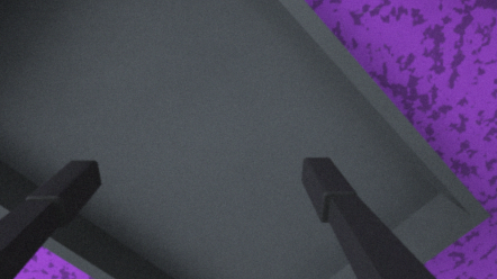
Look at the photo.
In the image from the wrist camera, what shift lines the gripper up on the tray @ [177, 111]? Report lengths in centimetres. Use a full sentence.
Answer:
The horizontal and vertical correction to target the tray is 1.9 cm to the left and 0.4 cm up.
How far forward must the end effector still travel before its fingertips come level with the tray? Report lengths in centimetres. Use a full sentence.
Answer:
Depth-wise, along the approach, the tray lies in front of the fingers by 5.7 cm.
